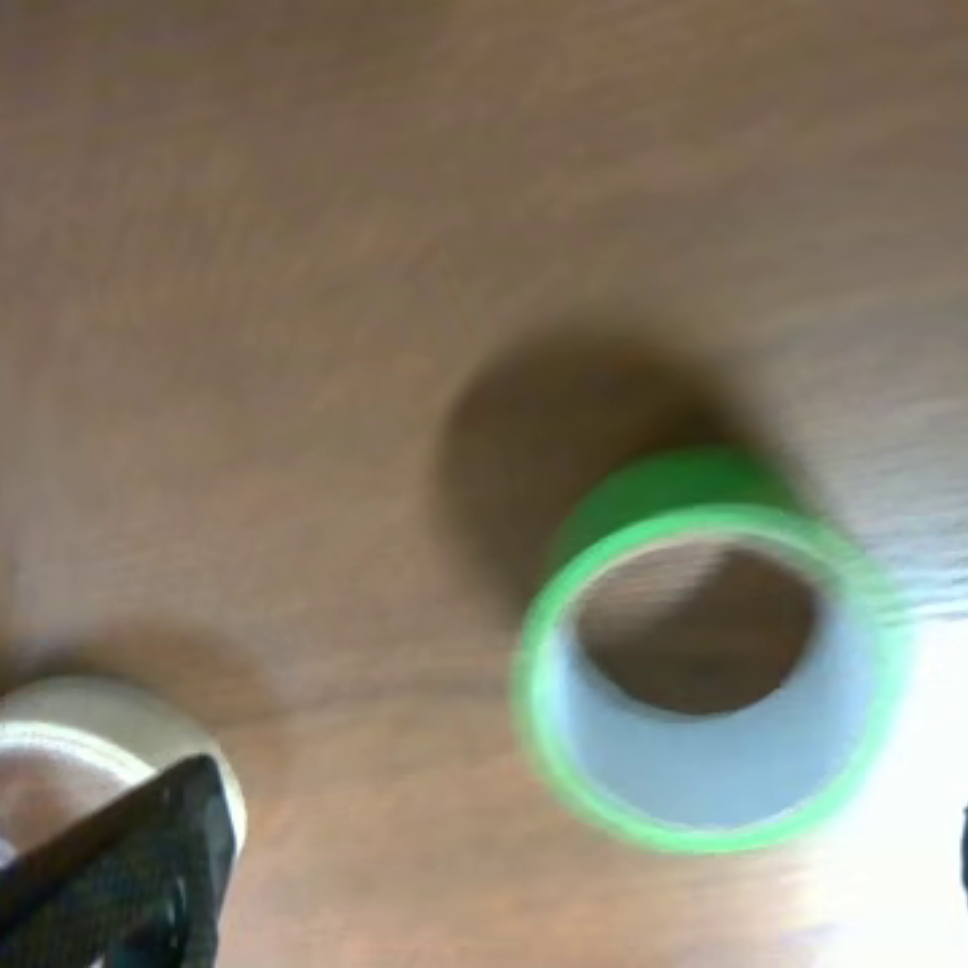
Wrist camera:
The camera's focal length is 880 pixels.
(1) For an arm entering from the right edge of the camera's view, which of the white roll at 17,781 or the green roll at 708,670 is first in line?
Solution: The green roll.
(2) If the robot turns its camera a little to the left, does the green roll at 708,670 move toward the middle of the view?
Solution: No.
